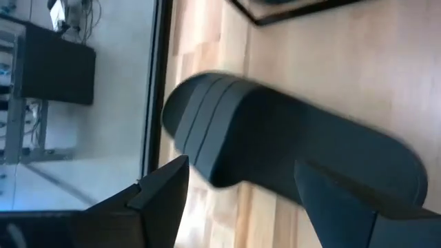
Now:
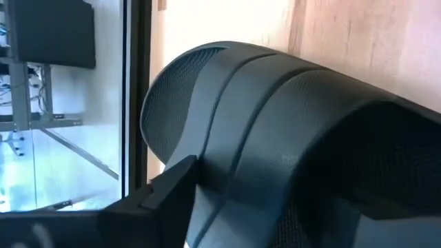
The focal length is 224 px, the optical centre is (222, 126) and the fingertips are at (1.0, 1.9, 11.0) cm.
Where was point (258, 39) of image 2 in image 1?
[227, 69]
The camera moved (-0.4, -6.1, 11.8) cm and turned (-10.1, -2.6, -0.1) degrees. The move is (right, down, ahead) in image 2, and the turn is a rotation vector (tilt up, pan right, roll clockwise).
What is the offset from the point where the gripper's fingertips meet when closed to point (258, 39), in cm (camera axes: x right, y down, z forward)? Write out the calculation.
Match in image 1: (227, 69)
Lens distortion: small
With the camera's turn undone = (227, 69) rotated by (10.1, 2.6, 0.1) degrees = (238, 24)
Disparity in x = 238 − 258 = -20 px
Pixels from centre = 238 − 222 = 16 px
Depth = (focal length × move right − pixels from centre × move ahead) / disparity = (224 × (-0.4) − 16 × 11.8) / (-20) = (-89.6 − 188.8) / (-20) = -278.4 / (-20) = 13.9 cm
Right of the camera = (x − centre x) × depth / focal length = (258 − 222) × 13.9 / 224 = 2.2 cm
Down from the camera = (y − centre y) × depth / focal length = (39 − 126) × 13.9 / 224 = -5.4 cm
From the fingertips = (right, down, depth) − fingertips = (2.2, -5.4, 13.9) − (1.0, 1.9, 11.0) = (1.2, -7.3, 2.9) cm
Between the fingers? no
